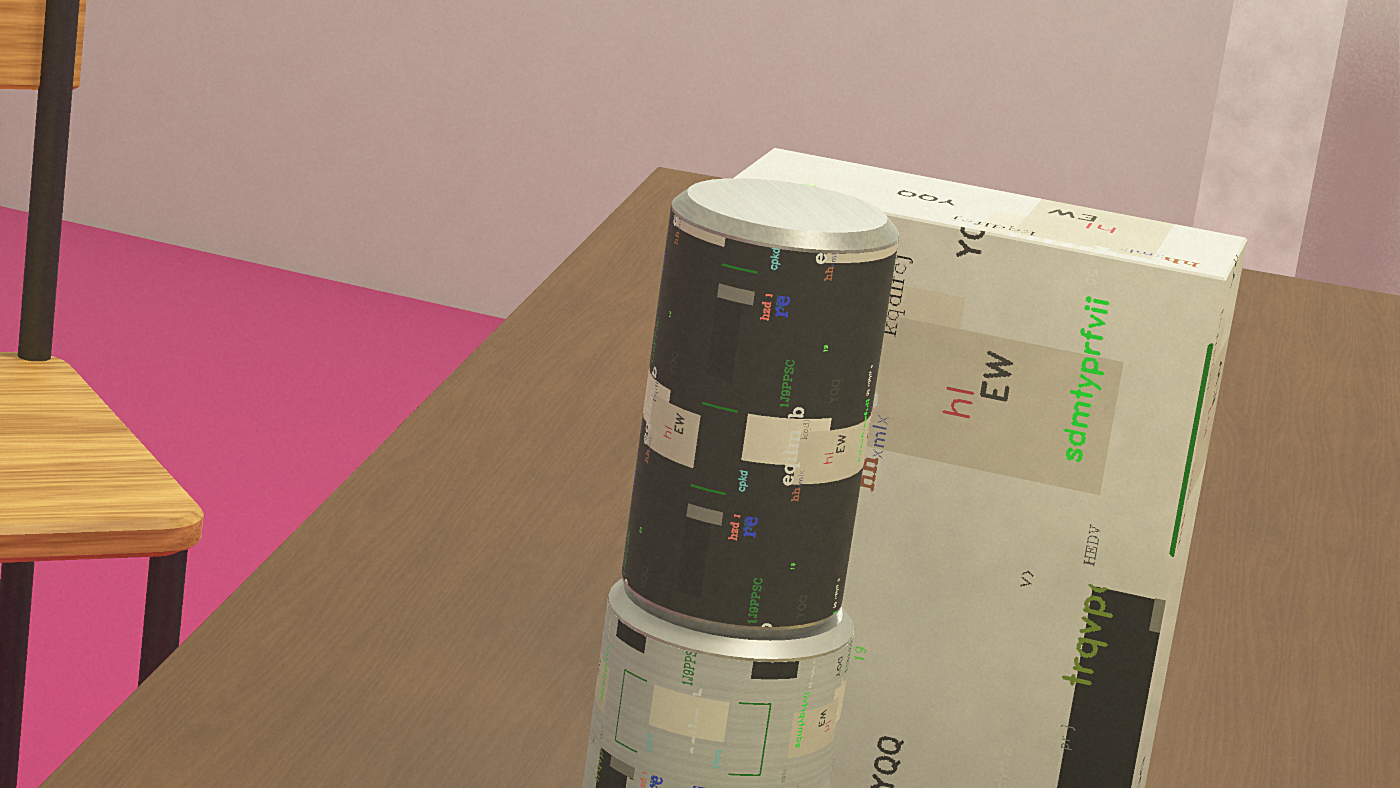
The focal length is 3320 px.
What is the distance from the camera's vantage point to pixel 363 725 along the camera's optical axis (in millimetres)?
1140

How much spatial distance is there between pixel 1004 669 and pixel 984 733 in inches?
0.94

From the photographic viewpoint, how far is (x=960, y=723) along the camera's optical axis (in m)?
1.10

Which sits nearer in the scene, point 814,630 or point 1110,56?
point 814,630

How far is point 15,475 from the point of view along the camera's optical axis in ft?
8.28

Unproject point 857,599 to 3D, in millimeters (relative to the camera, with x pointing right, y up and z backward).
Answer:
(52, -68, -1102)

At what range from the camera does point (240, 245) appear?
490.5cm

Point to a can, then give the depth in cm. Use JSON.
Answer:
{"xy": [758, 405], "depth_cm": 93.5}

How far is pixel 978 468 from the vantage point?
1080mm

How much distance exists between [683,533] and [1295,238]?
2815 millimetres

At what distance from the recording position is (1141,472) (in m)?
1.07

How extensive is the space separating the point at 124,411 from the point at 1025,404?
3.20 metres

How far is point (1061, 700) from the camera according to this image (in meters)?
1.09

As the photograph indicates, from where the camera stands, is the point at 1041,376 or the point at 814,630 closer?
the point at 814,630

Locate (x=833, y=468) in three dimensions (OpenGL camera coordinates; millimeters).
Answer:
(38, -21, -950)

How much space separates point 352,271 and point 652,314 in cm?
320.5

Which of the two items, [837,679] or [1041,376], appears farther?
[1041,376]

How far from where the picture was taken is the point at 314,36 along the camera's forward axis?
4.79 m
